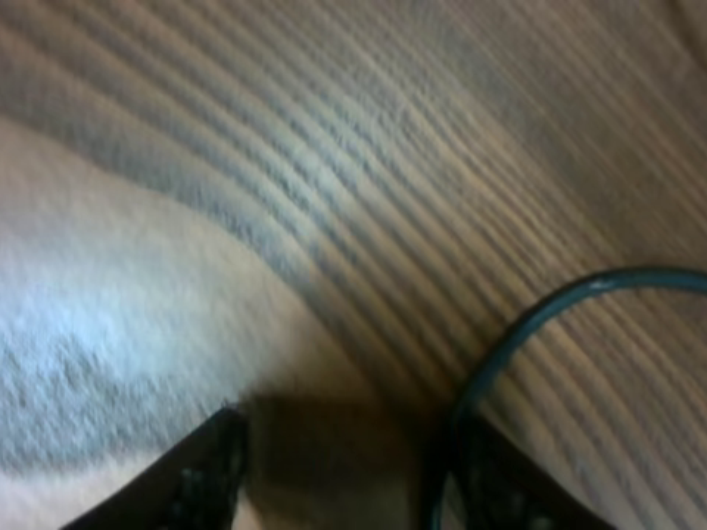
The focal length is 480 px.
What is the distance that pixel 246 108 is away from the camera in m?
0.102

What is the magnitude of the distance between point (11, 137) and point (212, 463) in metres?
0.082

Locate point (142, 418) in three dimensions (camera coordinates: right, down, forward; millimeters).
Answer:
(-45, 33, 103)

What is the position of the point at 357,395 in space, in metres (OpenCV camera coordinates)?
(0.001, 0.028, 0.102)

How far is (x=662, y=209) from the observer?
10.3cm

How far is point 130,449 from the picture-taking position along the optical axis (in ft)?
0.338

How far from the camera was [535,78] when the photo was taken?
0.102m

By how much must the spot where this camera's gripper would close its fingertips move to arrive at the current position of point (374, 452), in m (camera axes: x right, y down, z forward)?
(0.005, 0.006, 0.007)

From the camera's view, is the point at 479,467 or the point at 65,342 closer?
the point at 479,467

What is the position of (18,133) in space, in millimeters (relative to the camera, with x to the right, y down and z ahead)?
(-72, -28, 102)

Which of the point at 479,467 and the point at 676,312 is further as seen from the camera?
the point at 676,312

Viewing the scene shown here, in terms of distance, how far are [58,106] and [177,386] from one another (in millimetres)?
65

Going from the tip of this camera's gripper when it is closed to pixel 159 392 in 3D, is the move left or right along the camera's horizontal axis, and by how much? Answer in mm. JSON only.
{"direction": "left", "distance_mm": 41}

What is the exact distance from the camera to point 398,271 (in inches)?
4.04

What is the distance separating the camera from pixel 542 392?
0.103 m

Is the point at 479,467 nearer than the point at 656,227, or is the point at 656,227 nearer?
the point at 479,467

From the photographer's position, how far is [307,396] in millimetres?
102

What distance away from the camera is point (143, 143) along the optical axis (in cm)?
10.2

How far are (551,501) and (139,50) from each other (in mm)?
112

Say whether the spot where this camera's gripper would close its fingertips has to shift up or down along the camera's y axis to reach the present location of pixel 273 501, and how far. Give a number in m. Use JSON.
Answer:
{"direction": "down", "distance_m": 0.017}

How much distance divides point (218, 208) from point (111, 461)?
60 mm

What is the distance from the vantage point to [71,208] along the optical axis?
102 millimetres

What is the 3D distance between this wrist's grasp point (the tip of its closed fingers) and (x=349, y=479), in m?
0.014

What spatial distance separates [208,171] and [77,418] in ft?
0.198
